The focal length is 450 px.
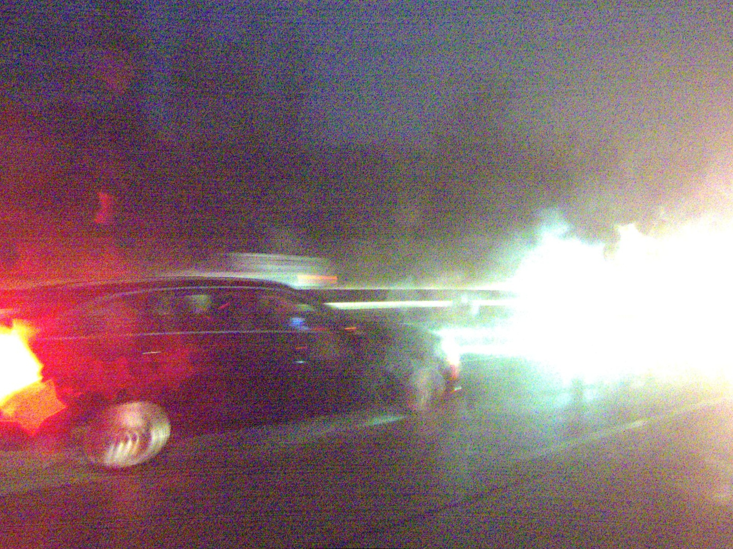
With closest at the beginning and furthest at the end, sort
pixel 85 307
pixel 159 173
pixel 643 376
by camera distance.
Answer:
pixel 85 307 < pixel 643 376 < pixel 159 173

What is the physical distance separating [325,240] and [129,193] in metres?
11.8

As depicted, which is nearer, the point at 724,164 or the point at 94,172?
the point at 724,164

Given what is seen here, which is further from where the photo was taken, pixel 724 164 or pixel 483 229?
pixel 483 229

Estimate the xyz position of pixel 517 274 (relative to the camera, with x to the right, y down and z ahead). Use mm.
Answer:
(12099, -3, 36060)

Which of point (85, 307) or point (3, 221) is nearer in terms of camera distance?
point (85, 307)

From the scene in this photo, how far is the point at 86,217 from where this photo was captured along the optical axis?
26043 mm

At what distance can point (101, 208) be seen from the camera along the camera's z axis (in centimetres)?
2500

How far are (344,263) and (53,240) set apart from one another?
1397 centimetres

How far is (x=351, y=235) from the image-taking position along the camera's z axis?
30.5 m

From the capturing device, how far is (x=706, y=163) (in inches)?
845

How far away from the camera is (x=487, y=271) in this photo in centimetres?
3398

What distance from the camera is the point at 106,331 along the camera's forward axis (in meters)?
3.57

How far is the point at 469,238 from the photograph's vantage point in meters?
35.5

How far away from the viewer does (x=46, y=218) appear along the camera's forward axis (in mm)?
25221

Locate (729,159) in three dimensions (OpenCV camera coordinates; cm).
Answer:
(1690, -515, 2101)

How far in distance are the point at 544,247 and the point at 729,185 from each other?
65.0 feet

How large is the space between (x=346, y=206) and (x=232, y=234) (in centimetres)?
747

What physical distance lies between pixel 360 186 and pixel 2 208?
62.2 feet

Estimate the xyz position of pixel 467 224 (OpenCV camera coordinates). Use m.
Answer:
(7.97, -3.76, 35.65)

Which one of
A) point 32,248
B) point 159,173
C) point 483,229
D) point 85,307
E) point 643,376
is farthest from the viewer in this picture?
point 483,229

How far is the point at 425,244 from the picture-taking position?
32.0 m

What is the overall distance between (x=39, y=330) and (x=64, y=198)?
28054mm
